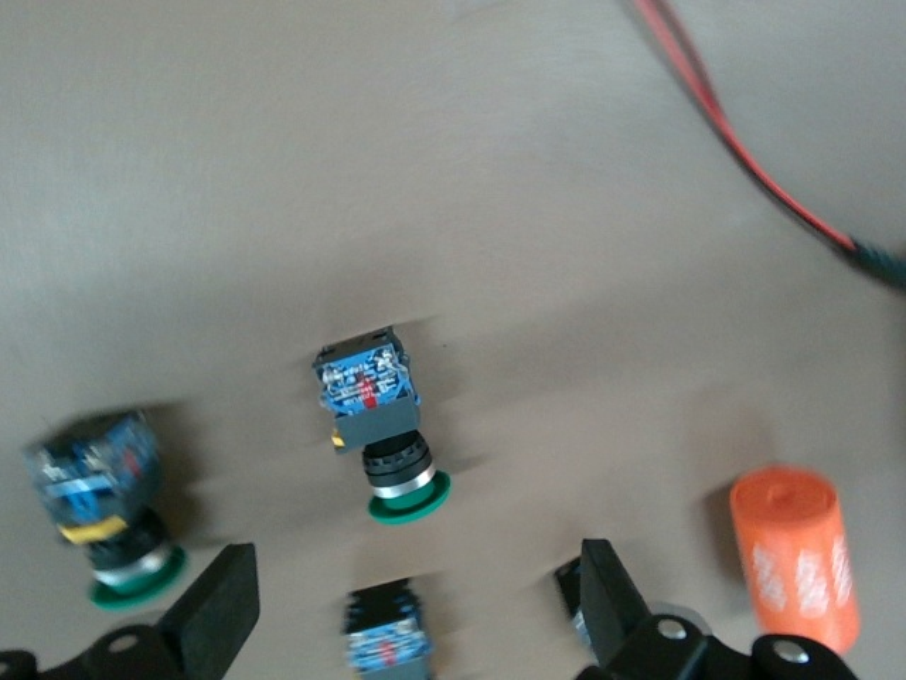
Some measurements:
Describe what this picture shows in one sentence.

A black gripper reaches over a plain greyish surface holding several push-button switches with blue bodies, an orange cylinder with white markings, and a red and black cable.

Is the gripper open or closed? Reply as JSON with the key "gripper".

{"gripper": "open"}

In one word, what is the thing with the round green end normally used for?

Switching

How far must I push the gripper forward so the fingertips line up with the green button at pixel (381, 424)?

The fingertips would come level with the green button at pixel (381, 424) after a forward move of 0.061m.

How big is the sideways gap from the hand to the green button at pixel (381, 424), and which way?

Centering the tool tip on the green button at pixel (381, 424) calls for a sideways translation of 0.020m left.

